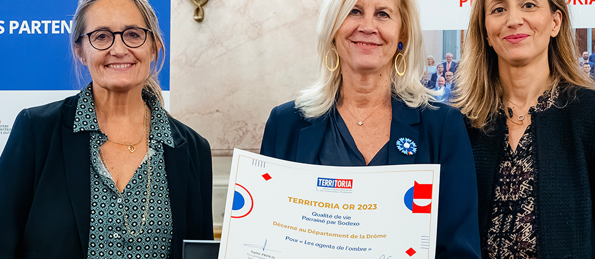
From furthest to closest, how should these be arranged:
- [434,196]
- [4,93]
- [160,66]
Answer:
[4,93] > [160,66] > [434,196]

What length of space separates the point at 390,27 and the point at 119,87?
3.49ft

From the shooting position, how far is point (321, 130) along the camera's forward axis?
212cm

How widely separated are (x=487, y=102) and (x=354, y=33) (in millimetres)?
664

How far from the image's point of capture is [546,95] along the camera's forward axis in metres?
2.32

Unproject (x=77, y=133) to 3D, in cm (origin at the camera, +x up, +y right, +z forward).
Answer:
(-1, -84, 222)

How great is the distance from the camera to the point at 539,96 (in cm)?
235

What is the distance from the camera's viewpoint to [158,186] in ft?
7.39

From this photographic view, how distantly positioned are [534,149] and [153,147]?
1.46 metres

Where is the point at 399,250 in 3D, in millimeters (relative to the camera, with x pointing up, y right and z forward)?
(-381, 323, 1862)

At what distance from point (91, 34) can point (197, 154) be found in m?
0.64

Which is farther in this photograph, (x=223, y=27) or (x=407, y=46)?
(x=223, y=27)

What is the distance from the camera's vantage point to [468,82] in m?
2.48

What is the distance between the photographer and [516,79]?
2400mm

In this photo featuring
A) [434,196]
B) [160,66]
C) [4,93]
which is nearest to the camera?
[434,196]

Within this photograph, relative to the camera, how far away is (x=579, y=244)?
214cm

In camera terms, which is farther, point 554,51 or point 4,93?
point 4,93

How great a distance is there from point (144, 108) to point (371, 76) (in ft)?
3.17

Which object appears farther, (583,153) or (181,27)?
(181,27)

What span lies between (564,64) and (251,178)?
141 cm

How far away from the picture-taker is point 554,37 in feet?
8.10

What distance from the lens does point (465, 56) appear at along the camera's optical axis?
259 centimetres

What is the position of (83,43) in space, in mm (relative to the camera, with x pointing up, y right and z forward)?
(342, -857, 2325)
